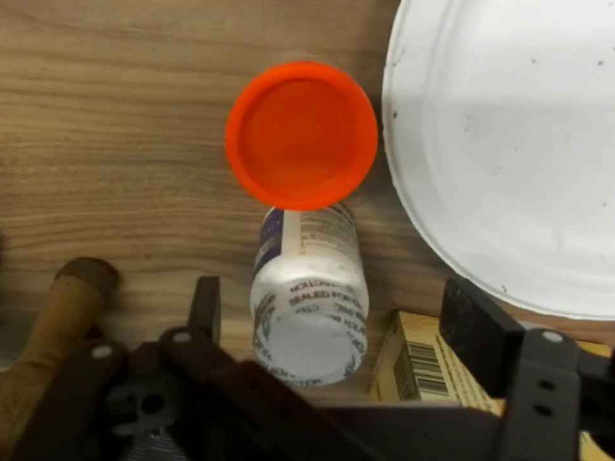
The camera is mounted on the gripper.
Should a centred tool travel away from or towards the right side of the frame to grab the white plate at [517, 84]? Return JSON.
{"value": "towards"}
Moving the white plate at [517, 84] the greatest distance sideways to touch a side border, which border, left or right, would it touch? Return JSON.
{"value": "left"}
